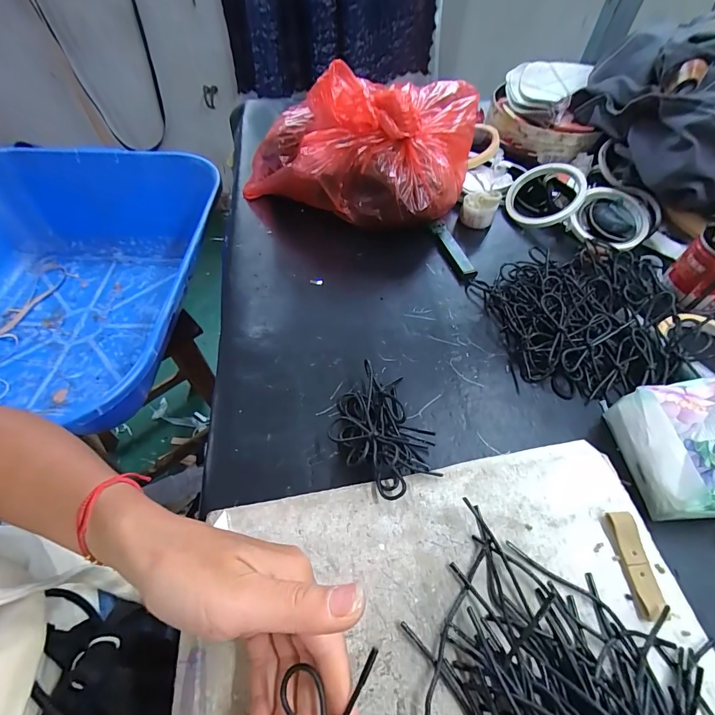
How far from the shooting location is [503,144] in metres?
0.545

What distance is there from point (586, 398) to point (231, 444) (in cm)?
31.8

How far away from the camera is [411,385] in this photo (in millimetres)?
356

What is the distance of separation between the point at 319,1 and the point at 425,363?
1106mm

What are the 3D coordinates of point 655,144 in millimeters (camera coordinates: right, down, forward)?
(345, -247, 447)

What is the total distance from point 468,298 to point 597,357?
0.454 ft

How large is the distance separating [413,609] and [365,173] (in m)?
0.393

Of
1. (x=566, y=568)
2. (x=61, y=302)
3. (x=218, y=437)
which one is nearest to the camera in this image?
(x=566, y=568)

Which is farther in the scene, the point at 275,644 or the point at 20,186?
the point at 20,186

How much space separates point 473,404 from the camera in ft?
1.140

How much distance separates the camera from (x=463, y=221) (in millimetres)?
483

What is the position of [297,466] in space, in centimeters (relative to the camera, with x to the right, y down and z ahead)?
(-4.8, 8.7, 30.7)

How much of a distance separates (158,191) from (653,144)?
820mm

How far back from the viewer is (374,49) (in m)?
1.170

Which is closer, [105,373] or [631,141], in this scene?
[631,141]

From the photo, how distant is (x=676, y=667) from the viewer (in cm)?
22.0

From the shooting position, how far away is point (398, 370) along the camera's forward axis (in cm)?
36.6

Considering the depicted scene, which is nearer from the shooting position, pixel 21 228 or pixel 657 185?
pixel 657 185

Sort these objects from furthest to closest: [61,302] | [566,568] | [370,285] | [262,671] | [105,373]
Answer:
[61,302]
[105,373]
[370,285]
[566,568]
[262,671]

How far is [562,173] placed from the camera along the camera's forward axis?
49.9cm

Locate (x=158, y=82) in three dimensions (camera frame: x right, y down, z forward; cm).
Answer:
(-71.4, -98.9, 138.5)

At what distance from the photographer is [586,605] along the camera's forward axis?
0.238 m

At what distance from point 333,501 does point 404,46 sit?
4.990 feet
